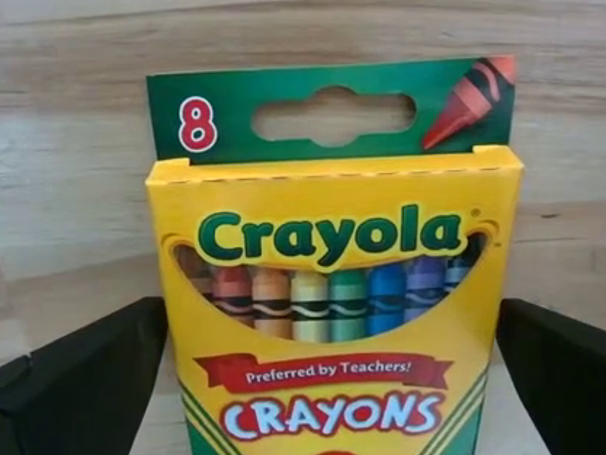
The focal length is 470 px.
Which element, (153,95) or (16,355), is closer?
(153,95)

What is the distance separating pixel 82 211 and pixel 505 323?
96 mm

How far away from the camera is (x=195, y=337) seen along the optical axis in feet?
0.315

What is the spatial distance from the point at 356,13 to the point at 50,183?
72 mm

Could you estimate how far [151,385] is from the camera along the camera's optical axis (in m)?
0.098

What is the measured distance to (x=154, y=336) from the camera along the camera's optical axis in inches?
3.92

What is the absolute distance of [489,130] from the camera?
95mm

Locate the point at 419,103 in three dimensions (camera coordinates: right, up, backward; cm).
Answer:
(2.3, 2.4, -9.3)

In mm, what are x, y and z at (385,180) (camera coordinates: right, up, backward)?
(15, 8, -86)

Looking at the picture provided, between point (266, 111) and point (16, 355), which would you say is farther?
point (16, 355)

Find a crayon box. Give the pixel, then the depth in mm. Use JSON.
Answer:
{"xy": [337, 295], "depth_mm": 93}

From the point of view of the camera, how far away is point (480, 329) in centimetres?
10.0

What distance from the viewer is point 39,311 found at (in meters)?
0.109

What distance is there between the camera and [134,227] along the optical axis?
0.338ft

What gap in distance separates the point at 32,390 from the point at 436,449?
0.291 ft

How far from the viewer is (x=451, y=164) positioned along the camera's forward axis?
0.290 feet
